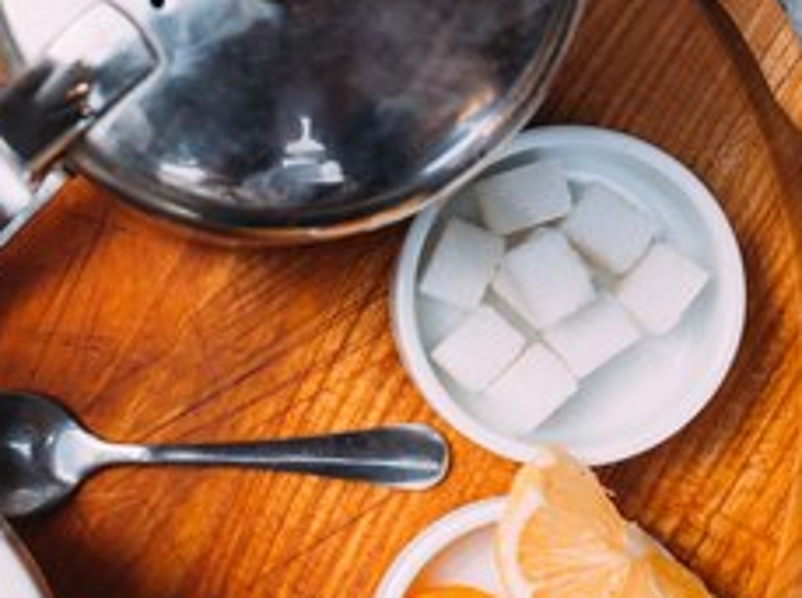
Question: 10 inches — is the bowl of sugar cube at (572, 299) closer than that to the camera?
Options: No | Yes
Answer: No

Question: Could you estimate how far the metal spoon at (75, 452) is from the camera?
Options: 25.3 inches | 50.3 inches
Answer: 25.3 inches

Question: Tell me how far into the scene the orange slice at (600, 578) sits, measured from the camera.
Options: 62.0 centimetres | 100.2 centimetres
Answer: 62.0 centimetres

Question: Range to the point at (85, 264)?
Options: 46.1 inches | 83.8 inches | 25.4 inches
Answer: 25.4 inches

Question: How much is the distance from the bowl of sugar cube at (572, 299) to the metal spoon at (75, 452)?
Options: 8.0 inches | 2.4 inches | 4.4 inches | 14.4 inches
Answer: 4.4 inches

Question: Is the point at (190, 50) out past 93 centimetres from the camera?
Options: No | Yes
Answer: No

